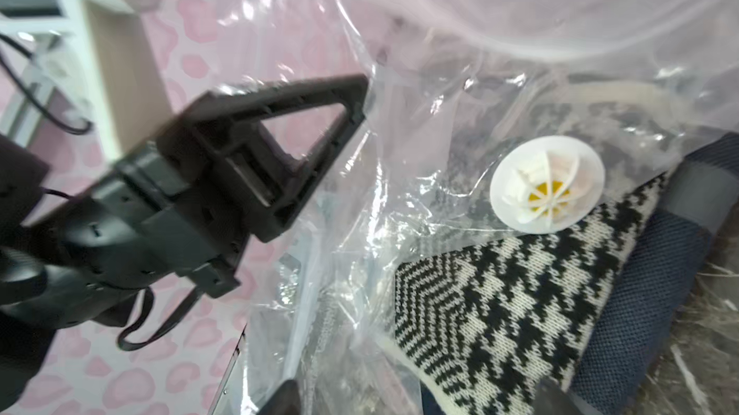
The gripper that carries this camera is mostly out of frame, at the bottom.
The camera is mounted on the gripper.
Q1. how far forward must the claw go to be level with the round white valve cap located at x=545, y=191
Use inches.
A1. 3.6 in ahead.

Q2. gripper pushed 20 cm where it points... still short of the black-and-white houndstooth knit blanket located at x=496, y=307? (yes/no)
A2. No.

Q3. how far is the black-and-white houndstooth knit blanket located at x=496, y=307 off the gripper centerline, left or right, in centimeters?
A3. Close to 5.0 cm right.

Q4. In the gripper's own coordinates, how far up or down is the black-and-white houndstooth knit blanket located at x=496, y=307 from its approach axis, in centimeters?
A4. It's 6.6 cm down in the gripper's frame.

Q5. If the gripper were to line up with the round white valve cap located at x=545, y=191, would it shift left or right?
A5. Right, I think.

